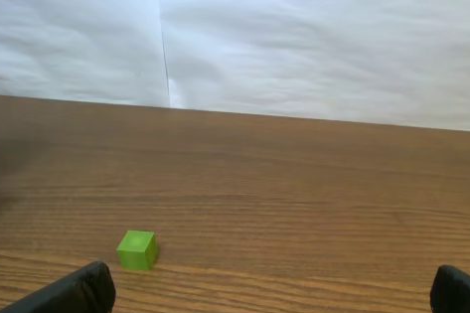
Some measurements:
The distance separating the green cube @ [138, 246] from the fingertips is 24.1 cm.
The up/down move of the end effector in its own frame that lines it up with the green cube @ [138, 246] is 12.4 cm down.
